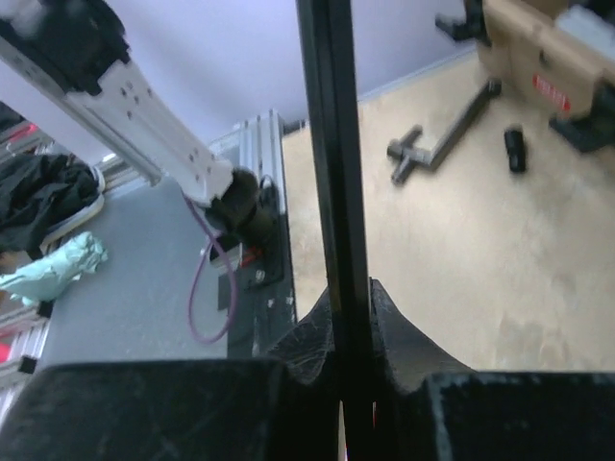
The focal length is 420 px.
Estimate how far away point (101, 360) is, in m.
0.681
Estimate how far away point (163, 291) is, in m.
0.708
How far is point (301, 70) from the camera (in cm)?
79.7
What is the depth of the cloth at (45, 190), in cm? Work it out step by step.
Physical size: about 16.3 cm
Edges: (45, 156), (45, 235)
Size in pixels = 235 - 156 = 79 px
Depth = focal length * physical size / size in pixels = 420 * 16.3 / 79 = 86.7 cm
